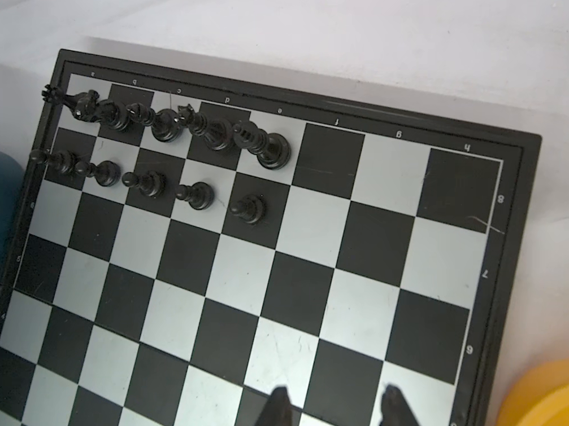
If the gripper needs to retreat from the small black pawn at 197,194, does it go left or right from the camera's viewpoint?
A. right B. left

A. right

Swinging the camera left or right: which one points it more at the small black pawn at 197,194?
A. right B. left

B. left

